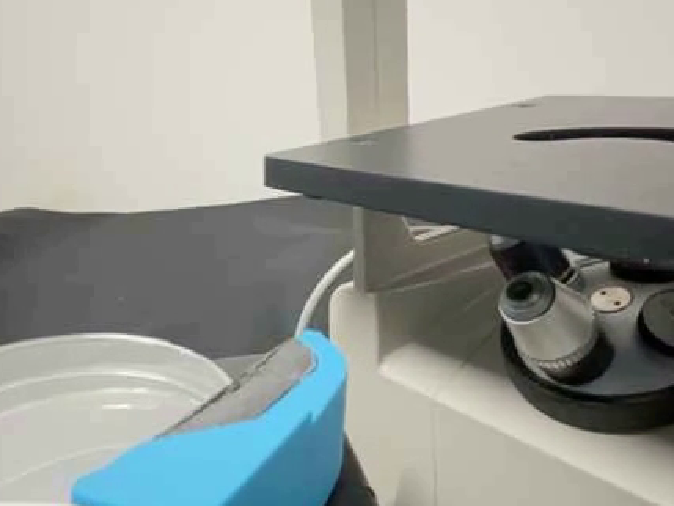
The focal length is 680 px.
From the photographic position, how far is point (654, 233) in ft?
0.48

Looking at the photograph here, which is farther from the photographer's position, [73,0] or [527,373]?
[73,0]

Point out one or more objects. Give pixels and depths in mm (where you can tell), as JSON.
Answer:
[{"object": "stage", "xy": [539, 183], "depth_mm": 180}, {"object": "lenses", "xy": [556, 326], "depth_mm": 206}, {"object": "dish", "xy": [21, 418]}]

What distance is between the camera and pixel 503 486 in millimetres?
251

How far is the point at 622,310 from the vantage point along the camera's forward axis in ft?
0.79

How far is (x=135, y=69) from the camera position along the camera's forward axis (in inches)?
36.60

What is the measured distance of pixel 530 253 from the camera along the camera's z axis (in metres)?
0.25

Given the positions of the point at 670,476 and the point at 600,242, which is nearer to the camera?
the point at 600,242

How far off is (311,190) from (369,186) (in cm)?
3.1

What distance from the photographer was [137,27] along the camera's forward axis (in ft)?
2.97

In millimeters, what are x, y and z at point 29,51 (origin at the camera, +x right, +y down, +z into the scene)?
(-416, -272, 926)

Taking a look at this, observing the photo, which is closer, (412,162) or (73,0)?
(412,162)

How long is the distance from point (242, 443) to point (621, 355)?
0.18m

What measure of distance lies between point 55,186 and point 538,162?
3.024 ft

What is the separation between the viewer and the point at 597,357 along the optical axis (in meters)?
0.22

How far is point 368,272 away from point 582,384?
3.76 inches

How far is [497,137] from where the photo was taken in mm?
237

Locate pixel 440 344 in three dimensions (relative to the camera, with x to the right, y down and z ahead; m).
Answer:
(0.044, 0.039, 0.291)
